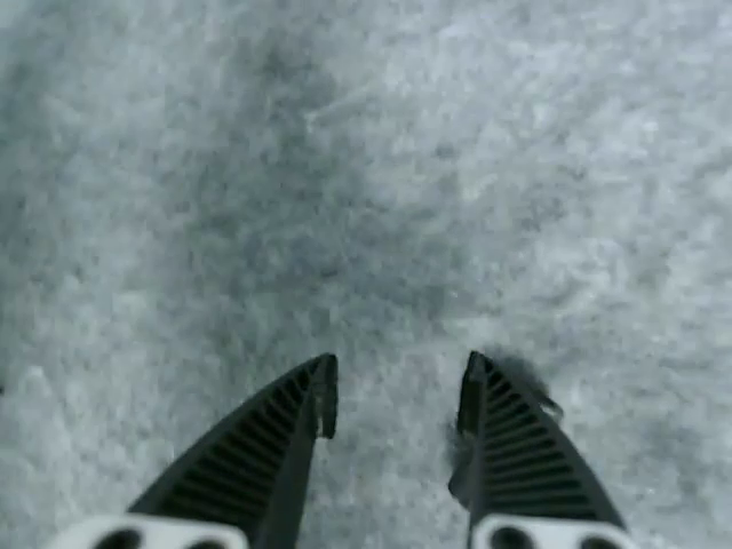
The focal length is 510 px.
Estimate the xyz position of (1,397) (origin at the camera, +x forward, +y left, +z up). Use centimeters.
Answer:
(18.4, 13.5, -4.4)

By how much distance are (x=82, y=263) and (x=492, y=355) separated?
0.458 feet

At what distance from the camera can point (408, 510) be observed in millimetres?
152

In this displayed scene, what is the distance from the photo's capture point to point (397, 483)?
0.153 meters

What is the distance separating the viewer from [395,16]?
15.5cm

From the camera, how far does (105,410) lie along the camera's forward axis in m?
0.175

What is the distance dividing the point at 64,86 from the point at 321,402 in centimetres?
15.0

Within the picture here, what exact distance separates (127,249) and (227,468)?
113 mm

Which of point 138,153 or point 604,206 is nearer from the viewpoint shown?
point 604,206

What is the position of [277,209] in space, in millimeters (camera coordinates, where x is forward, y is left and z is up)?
(162, 32, 20)

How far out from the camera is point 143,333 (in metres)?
0.172

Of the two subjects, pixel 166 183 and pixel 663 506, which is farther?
pixel 166 183

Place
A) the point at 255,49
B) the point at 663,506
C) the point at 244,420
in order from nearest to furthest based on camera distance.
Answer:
1. the point at 244,420
2. the point at 663,506
3. the point at 255,49

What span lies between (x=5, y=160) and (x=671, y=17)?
0.221m

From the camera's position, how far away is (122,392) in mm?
173

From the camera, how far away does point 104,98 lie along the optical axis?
17.7cm

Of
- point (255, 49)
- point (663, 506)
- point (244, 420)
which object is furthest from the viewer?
point (255, 49)

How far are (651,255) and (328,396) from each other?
9.2 cm

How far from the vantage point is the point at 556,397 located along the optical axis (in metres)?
0.143

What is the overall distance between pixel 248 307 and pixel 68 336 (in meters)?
0.068

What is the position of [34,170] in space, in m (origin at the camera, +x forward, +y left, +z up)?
(0.183, 0.122, 0.037)

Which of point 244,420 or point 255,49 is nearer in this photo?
point 244,420

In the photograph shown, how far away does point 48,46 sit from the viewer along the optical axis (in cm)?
18.4
